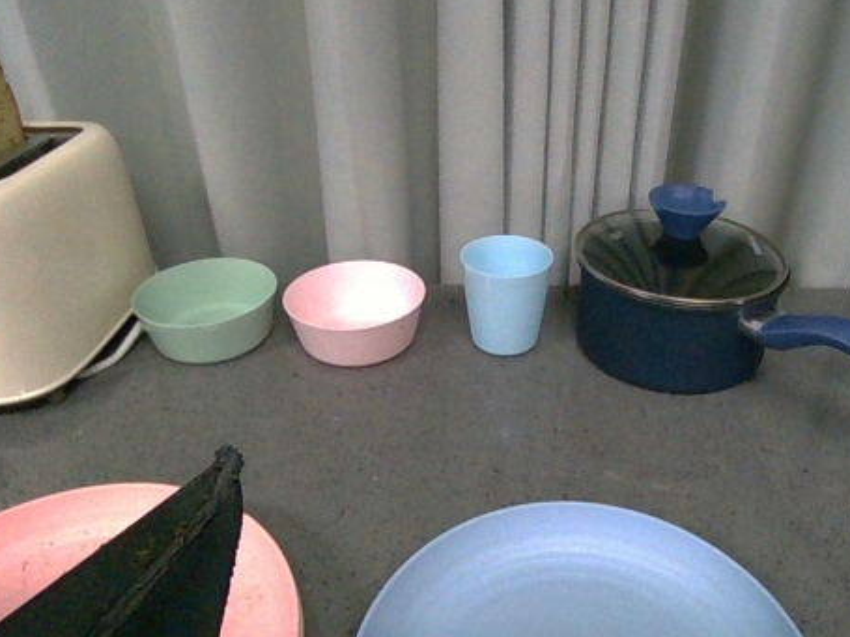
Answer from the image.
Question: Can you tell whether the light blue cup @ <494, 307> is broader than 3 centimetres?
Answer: Yep.

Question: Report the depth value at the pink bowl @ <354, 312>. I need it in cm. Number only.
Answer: 65.7

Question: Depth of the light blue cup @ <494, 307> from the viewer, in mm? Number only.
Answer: 591

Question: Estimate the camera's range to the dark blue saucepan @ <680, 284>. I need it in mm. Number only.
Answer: 547

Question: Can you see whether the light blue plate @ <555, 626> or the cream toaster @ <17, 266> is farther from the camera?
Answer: cream toaster

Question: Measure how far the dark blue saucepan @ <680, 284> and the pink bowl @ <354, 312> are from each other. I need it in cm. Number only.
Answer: 28.2

